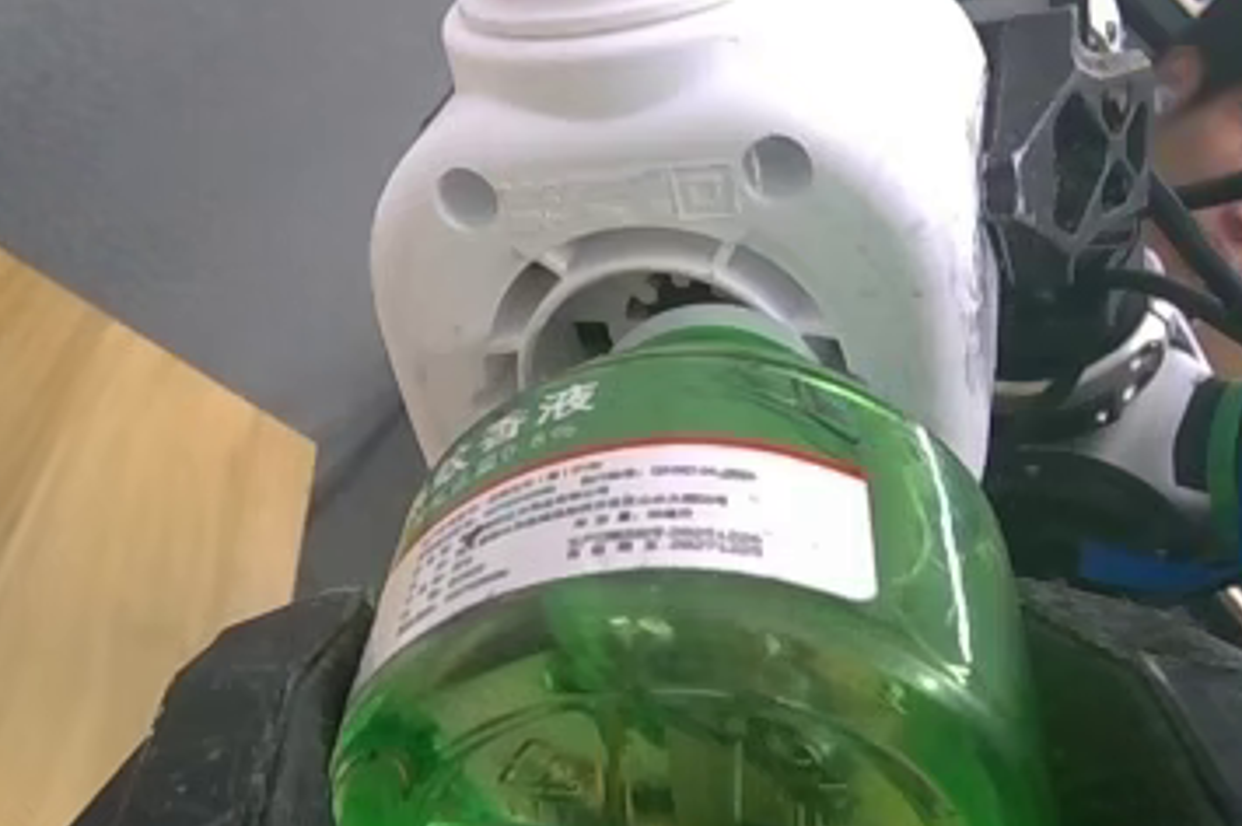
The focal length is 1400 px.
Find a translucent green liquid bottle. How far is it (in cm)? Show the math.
Position in the image: (694, 799)
Edge pixels: (338, 759), (1018, 651)
Span in the image = √((1018 − 338)² + (759 − 651)²) = 689 px
Real span ≈ 3.9 cm
Distance from the camera = focal length × real span ÷ span in the image = 1400 × 3.9 ÷ 689 = 7.9 cm
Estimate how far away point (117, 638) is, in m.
0.45
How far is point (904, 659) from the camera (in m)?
0.07
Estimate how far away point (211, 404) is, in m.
0.60
